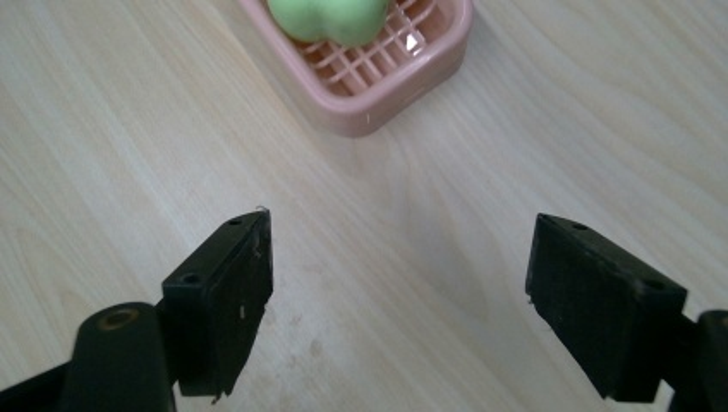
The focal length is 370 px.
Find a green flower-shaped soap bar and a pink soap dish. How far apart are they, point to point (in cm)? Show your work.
Green flower-shaped soap bar: pixel (344, 21), depth ≈ 15.2 cm
Pink soap dish: pixel (354, 84), depth ≈ 17.9 cm
Difference across the image ≈ 1.8 cm
Depth difference = 17.9 − 15.2 = 2.7 cm
Total distance = √(difference across the image² + depth difference²) = √(1.8² + 2.7²) = 3.2 cm
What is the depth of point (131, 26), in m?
0.208
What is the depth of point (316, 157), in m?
0.194
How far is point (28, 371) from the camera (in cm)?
19.6
